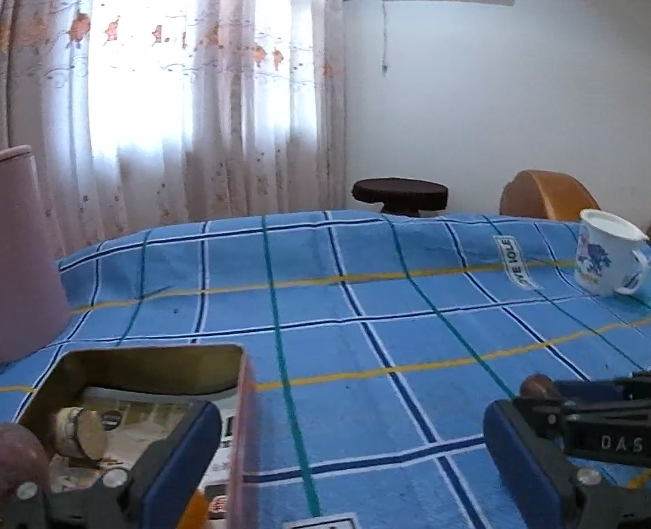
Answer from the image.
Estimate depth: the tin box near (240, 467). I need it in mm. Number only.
135
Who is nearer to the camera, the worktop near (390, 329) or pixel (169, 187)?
worktop near (390, 329)
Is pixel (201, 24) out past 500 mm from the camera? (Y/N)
Y.
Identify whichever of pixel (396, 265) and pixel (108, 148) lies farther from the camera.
pixel (108, 148)
